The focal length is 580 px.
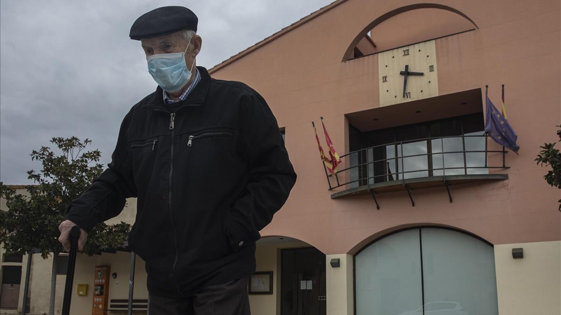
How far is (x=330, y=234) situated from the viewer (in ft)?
52.3

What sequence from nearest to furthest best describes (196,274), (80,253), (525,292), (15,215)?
1. (196,274)
2. (525,292)
3. (15,215)
4. (80,253)

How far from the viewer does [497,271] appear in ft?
43.6

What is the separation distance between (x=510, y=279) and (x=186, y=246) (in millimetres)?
12344

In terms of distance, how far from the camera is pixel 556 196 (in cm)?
1285

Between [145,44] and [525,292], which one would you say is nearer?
[145,44]

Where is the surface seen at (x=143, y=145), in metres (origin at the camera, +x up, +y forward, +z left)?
(0.06, 2.57, 0.61)

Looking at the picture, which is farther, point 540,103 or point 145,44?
point 540,103

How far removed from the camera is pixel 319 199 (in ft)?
53.3

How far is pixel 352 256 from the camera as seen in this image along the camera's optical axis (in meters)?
15.9

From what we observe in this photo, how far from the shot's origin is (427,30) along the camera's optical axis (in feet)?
56.5

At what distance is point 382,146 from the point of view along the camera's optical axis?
15477 millimetres

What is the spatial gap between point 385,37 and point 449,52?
3917mm

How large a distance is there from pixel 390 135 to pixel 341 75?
246cm

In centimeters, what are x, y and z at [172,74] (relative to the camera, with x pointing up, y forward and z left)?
(37, 257, 48)

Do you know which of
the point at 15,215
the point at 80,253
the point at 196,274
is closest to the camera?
the point at 196,274

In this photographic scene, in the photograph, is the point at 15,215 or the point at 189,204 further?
the point at 15,215

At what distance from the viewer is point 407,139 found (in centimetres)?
1709

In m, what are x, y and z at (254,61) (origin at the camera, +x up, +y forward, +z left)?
(3.07, 18.50, 0.83)

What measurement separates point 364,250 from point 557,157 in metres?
6.32

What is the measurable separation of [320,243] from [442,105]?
16.5ft

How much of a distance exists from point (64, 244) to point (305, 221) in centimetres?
1414

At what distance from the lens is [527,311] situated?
1263 centimetres
